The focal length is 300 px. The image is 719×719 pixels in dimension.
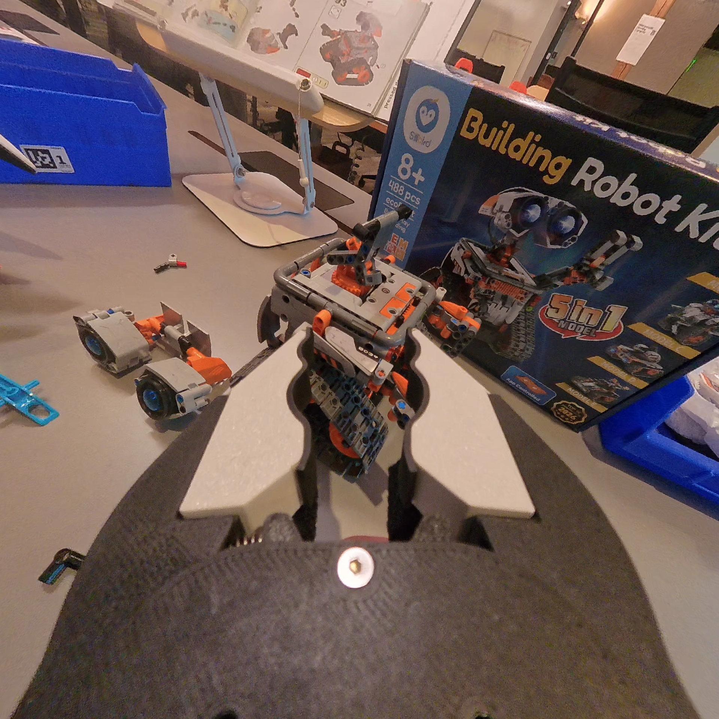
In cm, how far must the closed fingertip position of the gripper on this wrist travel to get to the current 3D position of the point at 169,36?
46.0

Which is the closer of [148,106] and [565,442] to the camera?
[565,442]

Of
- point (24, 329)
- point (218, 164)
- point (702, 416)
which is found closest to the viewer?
point (24, 329)

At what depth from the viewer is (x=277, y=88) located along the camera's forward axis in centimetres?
33.1

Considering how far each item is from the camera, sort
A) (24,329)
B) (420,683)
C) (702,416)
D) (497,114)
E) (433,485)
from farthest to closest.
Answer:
(702,416) → (24,329) → (497,114) → (433,485) → (420,683)

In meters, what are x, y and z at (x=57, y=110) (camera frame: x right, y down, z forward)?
(-0.344, -0.283, 0.343)

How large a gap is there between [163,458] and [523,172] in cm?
29.6

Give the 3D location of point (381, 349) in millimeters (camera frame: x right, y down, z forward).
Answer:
(14, -6, 187)

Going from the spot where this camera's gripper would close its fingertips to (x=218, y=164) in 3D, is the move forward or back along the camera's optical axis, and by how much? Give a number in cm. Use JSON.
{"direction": "forward", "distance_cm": 40.3}

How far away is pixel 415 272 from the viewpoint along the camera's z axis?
346 mm

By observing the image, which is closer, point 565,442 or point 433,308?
point 433,308

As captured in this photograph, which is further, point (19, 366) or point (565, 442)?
point (565, 442)

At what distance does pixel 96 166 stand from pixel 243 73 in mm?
237

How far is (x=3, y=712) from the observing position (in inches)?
5.25

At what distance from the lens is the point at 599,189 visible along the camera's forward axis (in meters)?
0.215

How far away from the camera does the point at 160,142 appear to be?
0.414m

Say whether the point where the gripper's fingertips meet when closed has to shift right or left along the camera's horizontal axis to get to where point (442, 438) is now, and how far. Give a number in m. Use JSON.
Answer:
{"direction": "right", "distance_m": 0.021}

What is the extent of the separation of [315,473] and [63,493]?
0.156 metres

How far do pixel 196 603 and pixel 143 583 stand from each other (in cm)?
1.3

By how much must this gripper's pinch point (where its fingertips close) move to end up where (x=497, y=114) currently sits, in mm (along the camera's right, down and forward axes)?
(104, -171, 77)

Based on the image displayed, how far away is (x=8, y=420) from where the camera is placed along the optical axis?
0.682ft

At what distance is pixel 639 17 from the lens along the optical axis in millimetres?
3816

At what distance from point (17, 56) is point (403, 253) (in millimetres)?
615

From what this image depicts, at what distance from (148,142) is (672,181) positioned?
55.8 centimetres

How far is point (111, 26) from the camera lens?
198.7cm

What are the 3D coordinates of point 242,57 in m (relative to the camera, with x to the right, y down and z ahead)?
(-0.126, -0.326, 0.325)

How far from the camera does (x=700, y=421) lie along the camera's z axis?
1.009 ft
